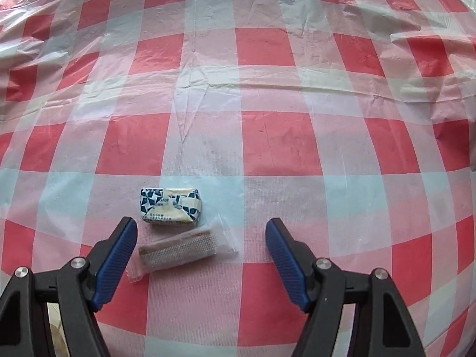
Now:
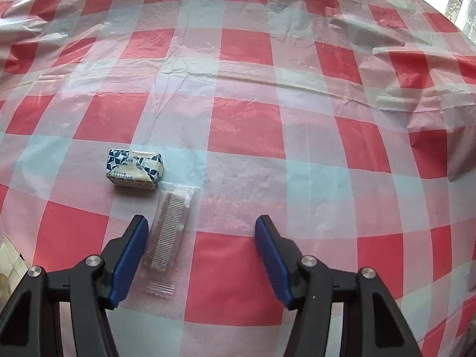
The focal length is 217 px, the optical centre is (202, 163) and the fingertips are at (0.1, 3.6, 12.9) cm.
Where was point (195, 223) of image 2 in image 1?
[239, 254]
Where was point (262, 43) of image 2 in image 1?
[280, 42]
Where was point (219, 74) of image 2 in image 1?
[242, 83]
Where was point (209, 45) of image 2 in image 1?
[224, 49]
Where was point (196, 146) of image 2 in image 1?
[231, 171]
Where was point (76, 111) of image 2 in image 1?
[93, 141]
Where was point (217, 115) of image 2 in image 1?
[248, 132]
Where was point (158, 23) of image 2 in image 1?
[164, 29]
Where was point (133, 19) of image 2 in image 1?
[136, 27]
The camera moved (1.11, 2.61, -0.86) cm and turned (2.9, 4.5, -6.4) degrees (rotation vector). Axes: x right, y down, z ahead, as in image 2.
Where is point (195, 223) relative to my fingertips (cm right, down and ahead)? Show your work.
Same point in image 1: (239, 254)
Lens distortion: too large to triangulate
Depth ≈ 12.4 cm
Right of the camera = (x - centre x) * depth / focal length = (195 - 202) * 12.4 / 217 = -0.4 cm
Down from the camera = (y - centre y) * depth / focal length = (223 - 163) * 12.4 / 217 = 3.4 cm
Offset = (right, down, depth) - fingertips = (-0.4, 3.4, 12.4) - (0.1, 3.6, 12.9) = (-0.5, -0.2, -0.5) cm
If I closed now, would that point be between the fingertips? yes
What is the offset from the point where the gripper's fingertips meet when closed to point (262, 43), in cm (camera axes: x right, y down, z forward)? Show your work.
Same point in image 1: (280, 42)
Lens distortion: noticeable, but triangulation still works here
With the camera's turn undone = (280, 42) rotated by (-2.9, -4.5, 6.4) degrees = (271, 67)
Shift in y = 67 - 43 = 24 px
Pixels from centre = 67 - 163 = -96 px
Depth = (focal length * move down - pixels from centre * move ahead) / shift = (217 * 2.61 - (-96) * (-0.86)) / 24 = (566.37 - 82.56) / 24 = 483.81 / 24 = 20.2 cm
Right of the camera ≈ 6.6 cm
Down from the camera ≈ -13.0 cm
Offset = (right, down, depth) - fingertips = (6.6, -13.0, 20.2) - (0.1, 3.6, 12.9) = (6.5, -16.6, 7.3) cm
If I closed now, would that point be between the fingertips? no
